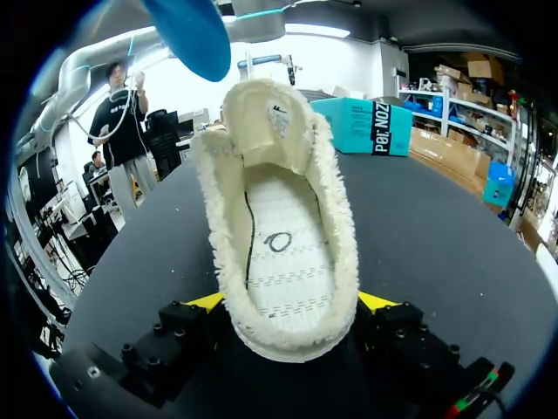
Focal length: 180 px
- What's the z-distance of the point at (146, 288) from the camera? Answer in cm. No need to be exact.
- It's 12 centimeters away.
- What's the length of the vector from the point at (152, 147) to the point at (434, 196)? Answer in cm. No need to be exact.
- Straight line: 220 centimeters.
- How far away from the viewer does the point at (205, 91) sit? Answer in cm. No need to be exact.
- It's roughly 226 centimeters from the lens.
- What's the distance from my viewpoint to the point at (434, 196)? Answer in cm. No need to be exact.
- I'd estimate 24 centimeters.
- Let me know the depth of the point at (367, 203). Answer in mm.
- About 219 millimeters from the camera.
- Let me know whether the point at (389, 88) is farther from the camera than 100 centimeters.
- yes
